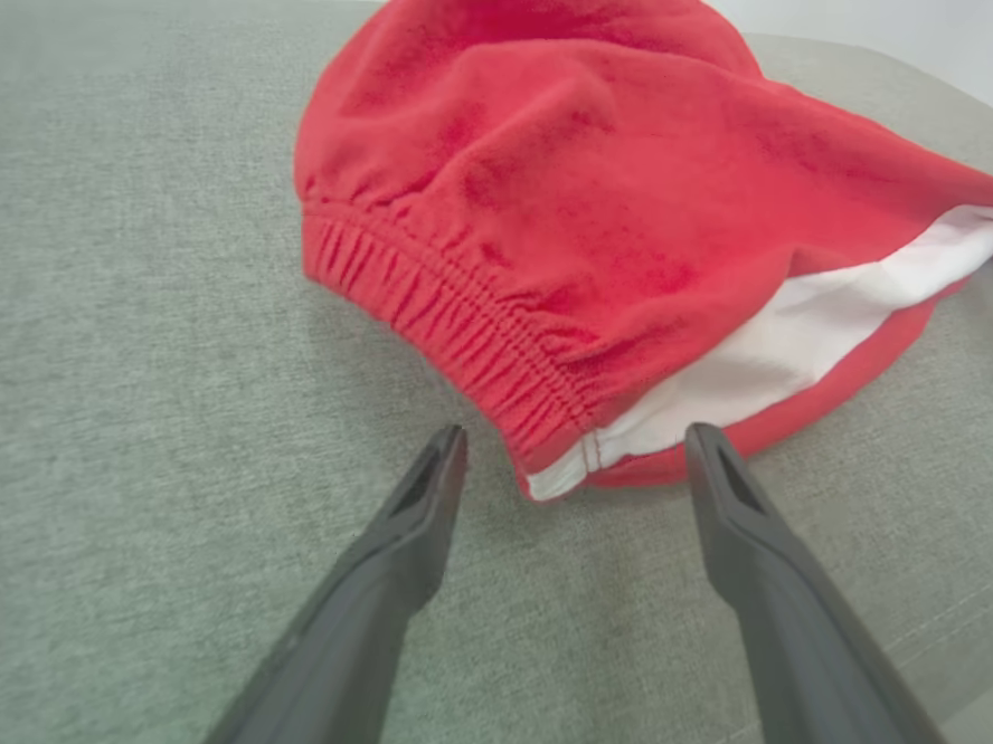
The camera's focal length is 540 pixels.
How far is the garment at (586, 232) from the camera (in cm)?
15.3
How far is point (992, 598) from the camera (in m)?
0.165
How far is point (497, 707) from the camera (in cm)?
11.5
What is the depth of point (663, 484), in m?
0.148
